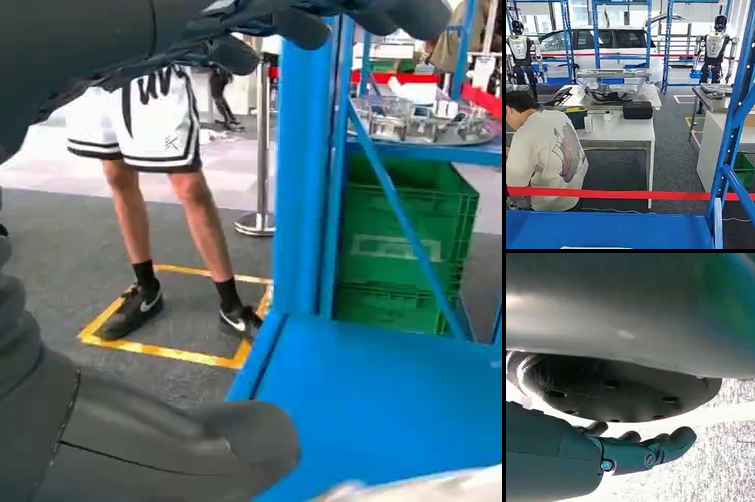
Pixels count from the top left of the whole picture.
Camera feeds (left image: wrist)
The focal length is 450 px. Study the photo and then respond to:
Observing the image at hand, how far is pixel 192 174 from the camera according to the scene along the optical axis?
4.281 feet

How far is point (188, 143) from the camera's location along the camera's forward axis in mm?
1269

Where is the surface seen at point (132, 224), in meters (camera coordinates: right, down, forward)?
(-0.375, -0.085, 1.484)

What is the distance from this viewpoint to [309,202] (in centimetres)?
26.3

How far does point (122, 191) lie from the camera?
1.429 m

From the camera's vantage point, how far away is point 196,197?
1.330 metres

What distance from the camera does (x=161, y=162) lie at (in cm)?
127.6

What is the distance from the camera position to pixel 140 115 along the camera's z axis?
1234 mm

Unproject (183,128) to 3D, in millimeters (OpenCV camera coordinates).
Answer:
(-181, -334, 1255)

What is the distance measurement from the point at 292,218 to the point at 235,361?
1164 mm

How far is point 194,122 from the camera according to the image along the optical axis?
1275 mm
